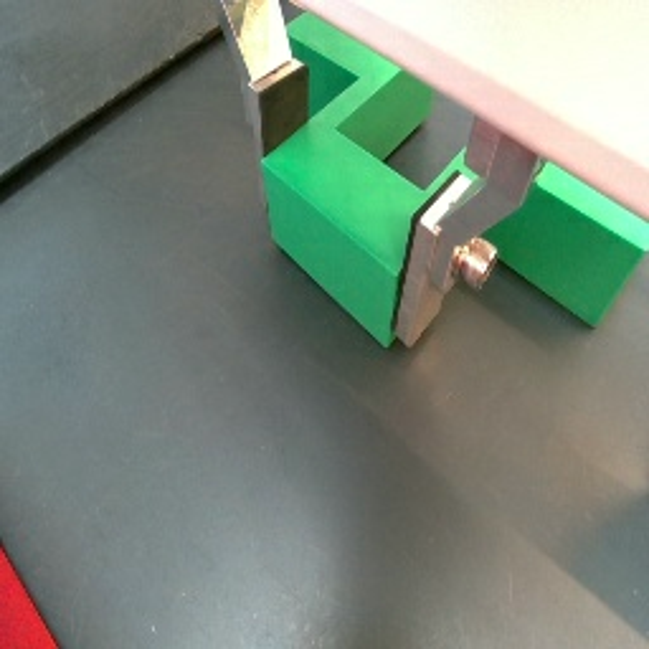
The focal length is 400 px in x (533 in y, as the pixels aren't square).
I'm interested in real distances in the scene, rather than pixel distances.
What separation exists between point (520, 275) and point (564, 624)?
90 mm

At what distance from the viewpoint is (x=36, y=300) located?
6.40 inches

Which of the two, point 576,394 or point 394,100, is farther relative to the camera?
point 394,100

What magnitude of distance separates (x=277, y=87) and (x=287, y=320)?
0.215ft

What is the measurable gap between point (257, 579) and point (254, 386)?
0.153 ft

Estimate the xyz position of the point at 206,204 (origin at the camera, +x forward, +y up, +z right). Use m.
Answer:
(0.184, 0.043, -0.051)

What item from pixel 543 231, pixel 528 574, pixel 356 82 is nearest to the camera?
pixel 528 574

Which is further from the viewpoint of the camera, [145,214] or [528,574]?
[145,214]

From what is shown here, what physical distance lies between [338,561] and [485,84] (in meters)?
0.093

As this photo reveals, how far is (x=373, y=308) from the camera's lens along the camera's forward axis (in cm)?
14.2

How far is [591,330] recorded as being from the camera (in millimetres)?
139

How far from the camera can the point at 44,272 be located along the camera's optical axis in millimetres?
170

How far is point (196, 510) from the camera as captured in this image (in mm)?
119

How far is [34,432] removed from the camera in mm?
134

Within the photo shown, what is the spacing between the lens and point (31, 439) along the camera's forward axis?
13.3cm

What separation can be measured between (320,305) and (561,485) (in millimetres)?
89

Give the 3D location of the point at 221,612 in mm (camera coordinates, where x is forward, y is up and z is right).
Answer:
(105, -57, -25)

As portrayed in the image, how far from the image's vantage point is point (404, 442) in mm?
125

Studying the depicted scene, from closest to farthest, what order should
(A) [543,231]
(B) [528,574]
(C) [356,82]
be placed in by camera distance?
(B) [528,574] → (A) [543,231] → (C) [356,82]

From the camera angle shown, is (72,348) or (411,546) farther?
(72,348)

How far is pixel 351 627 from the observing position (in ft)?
0.335

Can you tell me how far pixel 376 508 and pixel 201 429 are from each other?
5.9cm

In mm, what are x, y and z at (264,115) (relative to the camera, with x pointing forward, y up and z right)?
(150, 60, -20)
